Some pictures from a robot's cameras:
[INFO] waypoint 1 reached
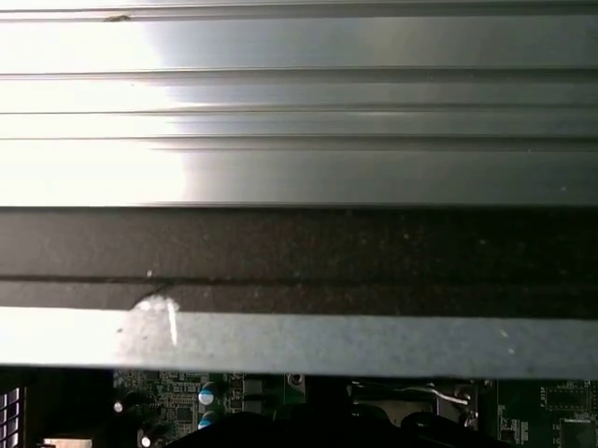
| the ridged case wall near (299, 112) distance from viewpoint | 22.7 centimetres. |
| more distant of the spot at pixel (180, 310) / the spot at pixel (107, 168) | The spot at pixel (107, 168). |
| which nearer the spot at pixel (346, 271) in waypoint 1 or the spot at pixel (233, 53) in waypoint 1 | The spot at pixel (346, 271) in waypoint 1. |
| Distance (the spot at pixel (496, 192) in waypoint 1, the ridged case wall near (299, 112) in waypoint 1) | 13.1 centimetres. |
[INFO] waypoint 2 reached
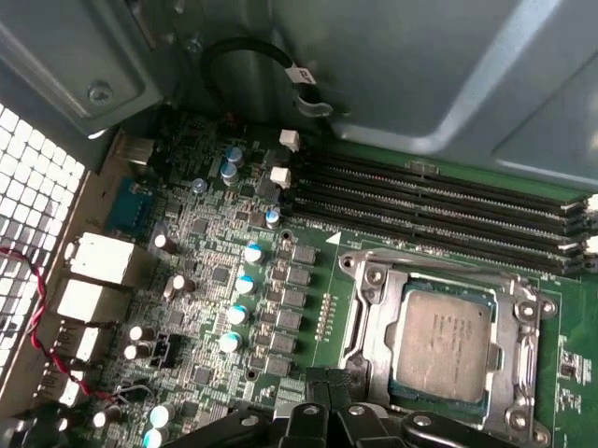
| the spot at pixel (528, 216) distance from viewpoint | 18.0 centimetres. |
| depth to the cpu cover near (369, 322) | 16.5 centimetres. |
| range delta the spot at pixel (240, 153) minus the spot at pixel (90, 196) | 2.8 centimetres. |
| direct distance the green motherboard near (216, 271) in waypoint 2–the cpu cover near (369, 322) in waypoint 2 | 7.5 centimetres. |
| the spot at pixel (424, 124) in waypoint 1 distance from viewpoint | 22.4 centimetres. |
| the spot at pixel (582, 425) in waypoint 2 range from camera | 15.8 centimetres. |
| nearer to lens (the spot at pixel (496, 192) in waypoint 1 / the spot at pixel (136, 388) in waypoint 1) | The spot at pixel (136, 388) in waypoint 1. |
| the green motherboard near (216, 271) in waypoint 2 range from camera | 17.7 centimetres. |
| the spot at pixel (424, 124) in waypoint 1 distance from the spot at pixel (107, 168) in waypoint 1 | 20.2 centimetres. |
